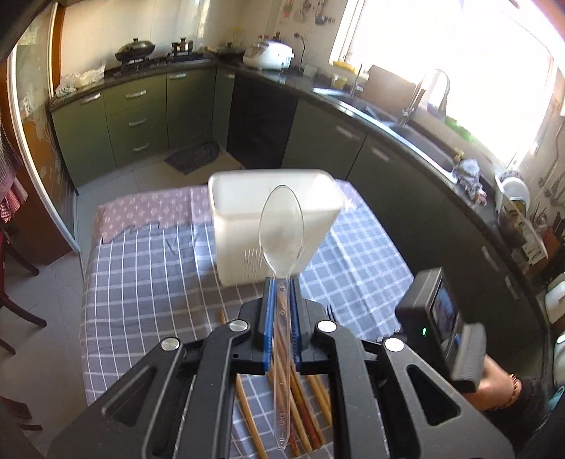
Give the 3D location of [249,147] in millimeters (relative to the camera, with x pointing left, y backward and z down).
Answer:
(217, -1423, -583)

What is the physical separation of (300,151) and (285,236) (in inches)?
41.24

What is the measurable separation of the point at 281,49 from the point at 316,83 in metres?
0.37

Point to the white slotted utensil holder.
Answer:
(244, 208)

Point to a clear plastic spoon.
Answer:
[281, 226]

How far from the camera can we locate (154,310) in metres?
0.26

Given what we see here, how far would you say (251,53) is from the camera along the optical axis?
1073mm

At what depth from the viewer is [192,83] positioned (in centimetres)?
124.1

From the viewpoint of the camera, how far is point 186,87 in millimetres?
1237

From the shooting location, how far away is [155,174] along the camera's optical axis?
1.46 meters

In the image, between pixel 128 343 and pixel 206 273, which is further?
pixel 206 273

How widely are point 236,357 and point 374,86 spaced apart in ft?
4.85

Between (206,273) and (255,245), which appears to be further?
(206,273)

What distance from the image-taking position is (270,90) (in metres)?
1.02

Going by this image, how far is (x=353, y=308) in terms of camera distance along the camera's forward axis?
32.6 cm

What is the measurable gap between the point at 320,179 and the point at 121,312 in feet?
1.10

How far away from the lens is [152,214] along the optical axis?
362 millimetres

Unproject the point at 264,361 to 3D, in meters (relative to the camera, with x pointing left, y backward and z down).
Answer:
(0.005, -0.065, 0.045)

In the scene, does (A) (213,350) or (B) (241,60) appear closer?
(A) (213,350)

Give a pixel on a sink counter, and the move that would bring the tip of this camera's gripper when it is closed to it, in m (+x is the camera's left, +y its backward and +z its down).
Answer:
[399, 120], offset (-0.657, -0.824, -0.646)
